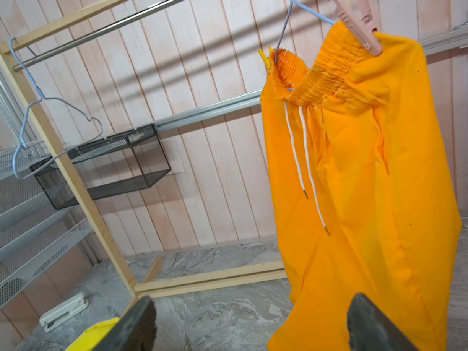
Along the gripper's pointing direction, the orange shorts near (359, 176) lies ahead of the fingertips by 23.3 centimeters.
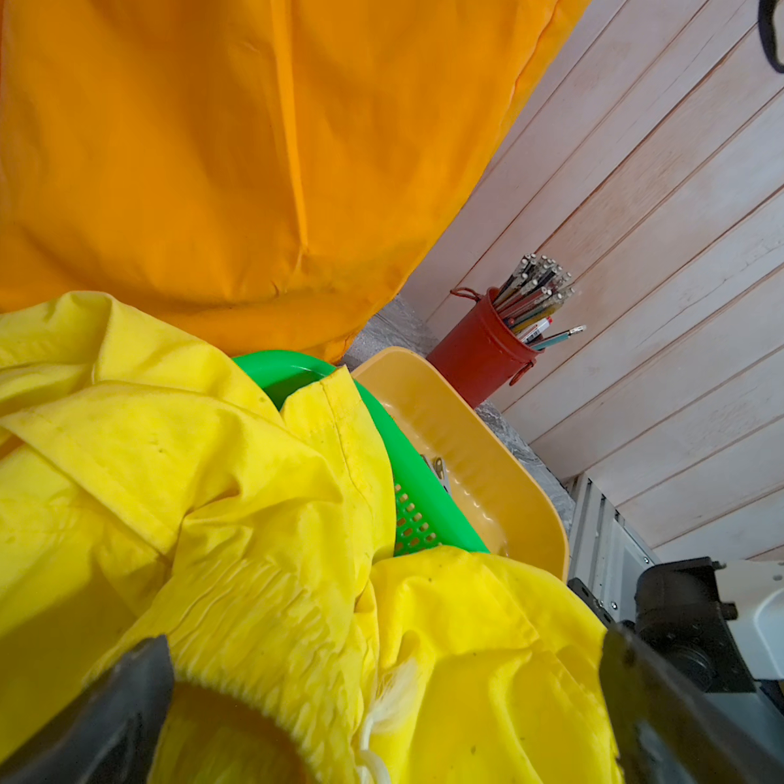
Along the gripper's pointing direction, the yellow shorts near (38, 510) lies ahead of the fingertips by 3.9 centimeters.
